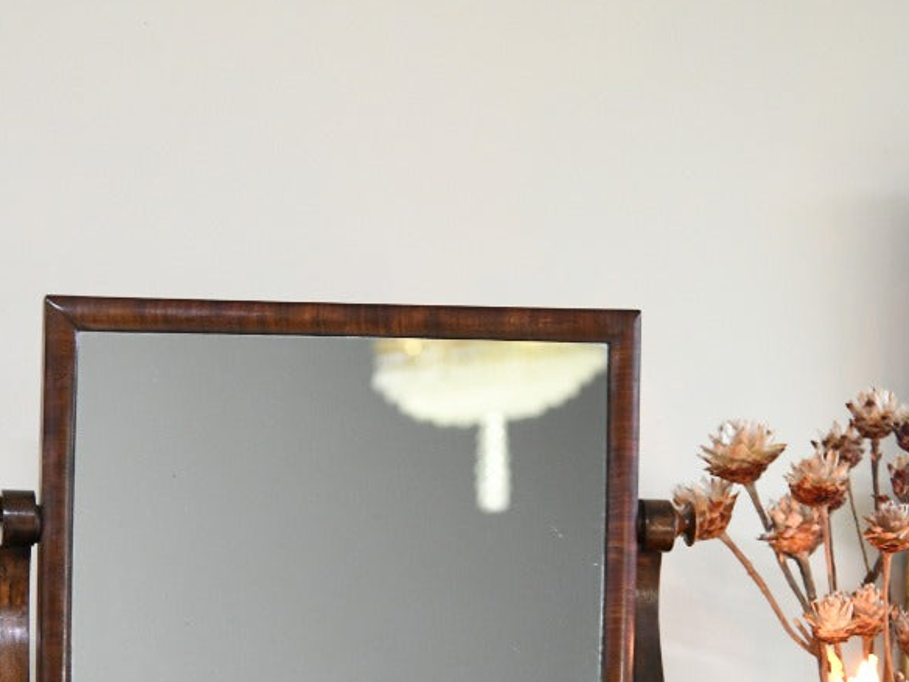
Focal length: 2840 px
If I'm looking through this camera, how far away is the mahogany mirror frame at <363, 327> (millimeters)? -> 1875 millimeters
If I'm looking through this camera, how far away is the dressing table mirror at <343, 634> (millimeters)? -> 1876 millimeters
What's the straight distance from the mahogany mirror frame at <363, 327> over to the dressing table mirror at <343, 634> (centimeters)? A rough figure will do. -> 20 centimeters
